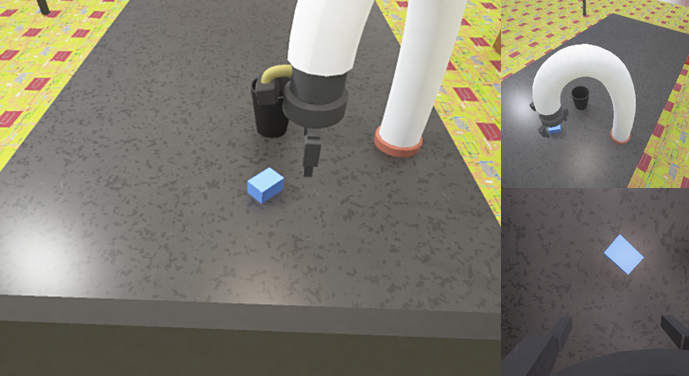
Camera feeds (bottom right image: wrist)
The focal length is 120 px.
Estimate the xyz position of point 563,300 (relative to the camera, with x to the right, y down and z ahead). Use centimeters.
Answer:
(-5.9, 3.5, 22.5)

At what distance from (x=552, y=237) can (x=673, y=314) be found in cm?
27.0

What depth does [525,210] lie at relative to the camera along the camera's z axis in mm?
195

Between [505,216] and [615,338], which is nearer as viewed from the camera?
[505,216]

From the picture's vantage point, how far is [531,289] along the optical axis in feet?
0.732

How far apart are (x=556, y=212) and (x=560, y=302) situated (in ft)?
0.512

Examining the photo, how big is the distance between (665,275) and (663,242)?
5.9cm

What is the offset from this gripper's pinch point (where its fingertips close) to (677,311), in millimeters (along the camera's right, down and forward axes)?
(146, 22, 111)

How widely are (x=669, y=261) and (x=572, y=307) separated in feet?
0.660

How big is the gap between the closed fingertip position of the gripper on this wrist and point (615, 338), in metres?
0.155

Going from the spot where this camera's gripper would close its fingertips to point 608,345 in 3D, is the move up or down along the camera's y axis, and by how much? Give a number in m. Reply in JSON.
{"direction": "down", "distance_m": 0.096}

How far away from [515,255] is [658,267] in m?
0.253

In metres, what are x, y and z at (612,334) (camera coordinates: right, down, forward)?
(0.037, 0.109, 0.237)

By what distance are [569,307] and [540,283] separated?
69 mm

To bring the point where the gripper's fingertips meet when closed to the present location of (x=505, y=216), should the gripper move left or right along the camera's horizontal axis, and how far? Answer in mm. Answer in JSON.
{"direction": "left", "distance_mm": 164}

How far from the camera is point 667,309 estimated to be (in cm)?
22.0

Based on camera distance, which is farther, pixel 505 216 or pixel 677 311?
pixel 677 311

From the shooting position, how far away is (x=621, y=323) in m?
0.231

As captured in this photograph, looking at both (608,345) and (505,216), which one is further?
(608,345)

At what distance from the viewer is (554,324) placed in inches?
9.33

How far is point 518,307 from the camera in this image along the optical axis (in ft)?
0.761

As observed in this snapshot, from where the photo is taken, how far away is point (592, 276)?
213mm

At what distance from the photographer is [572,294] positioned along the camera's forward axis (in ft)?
0.728

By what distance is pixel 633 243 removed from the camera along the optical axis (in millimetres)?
197

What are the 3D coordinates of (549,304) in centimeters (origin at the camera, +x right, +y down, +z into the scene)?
(-8.7, 4.3, 22.8)
